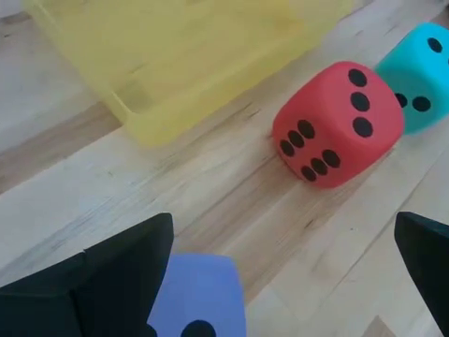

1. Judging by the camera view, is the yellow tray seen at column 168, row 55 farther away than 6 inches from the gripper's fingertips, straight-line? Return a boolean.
True
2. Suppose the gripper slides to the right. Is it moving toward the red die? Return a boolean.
True
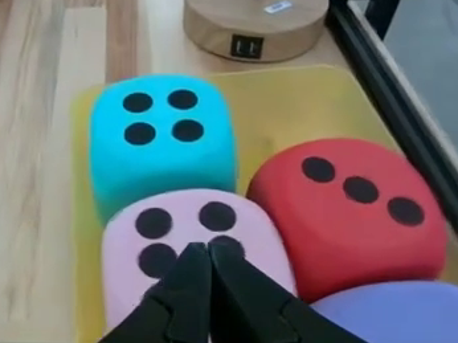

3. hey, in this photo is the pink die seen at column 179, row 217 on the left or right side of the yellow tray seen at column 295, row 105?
Left
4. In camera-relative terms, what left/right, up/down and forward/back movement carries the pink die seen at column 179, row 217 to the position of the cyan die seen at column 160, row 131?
0.4 inches left, 1.7 inches up and 1.3 inches forward
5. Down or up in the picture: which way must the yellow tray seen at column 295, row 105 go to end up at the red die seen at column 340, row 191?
Down
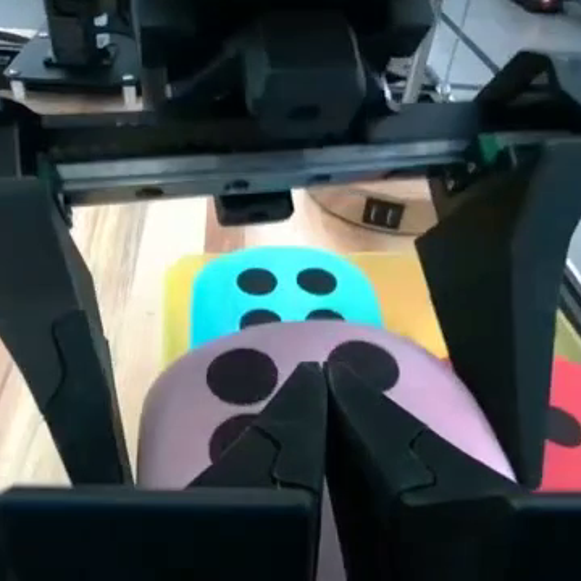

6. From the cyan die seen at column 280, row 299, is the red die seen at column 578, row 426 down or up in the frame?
Down
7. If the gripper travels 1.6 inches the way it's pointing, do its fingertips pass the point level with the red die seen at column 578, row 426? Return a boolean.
False
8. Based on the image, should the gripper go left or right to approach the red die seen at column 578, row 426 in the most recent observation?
Right
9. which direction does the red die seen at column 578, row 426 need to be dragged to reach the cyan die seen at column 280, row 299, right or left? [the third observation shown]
Left
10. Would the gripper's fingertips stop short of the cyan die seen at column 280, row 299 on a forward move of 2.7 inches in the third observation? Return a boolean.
True
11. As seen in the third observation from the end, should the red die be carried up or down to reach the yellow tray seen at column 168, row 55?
Up
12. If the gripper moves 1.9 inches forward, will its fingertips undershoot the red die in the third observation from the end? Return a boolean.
True
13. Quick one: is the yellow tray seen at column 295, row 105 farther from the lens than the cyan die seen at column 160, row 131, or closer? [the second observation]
Farther
